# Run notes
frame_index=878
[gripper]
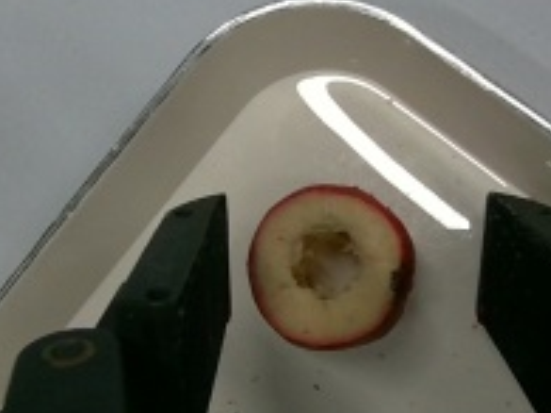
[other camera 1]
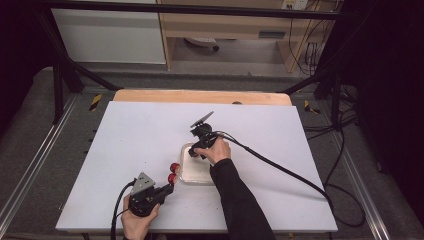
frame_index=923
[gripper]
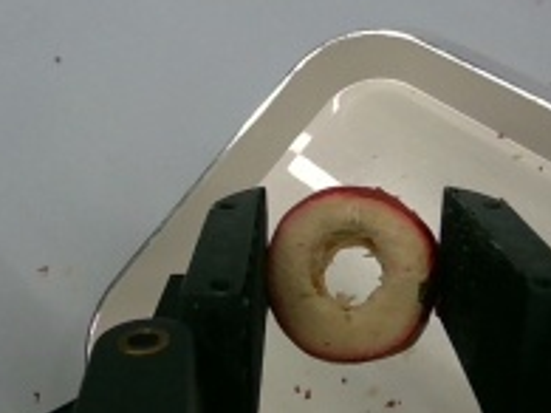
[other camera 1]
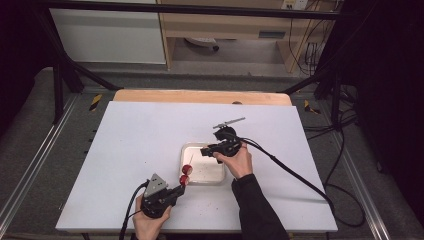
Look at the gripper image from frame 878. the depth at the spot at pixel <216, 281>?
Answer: 3.8 in
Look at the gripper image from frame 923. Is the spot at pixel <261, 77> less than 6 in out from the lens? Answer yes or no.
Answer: no
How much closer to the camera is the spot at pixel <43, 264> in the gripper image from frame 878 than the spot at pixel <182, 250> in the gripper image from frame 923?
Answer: 3.4 in
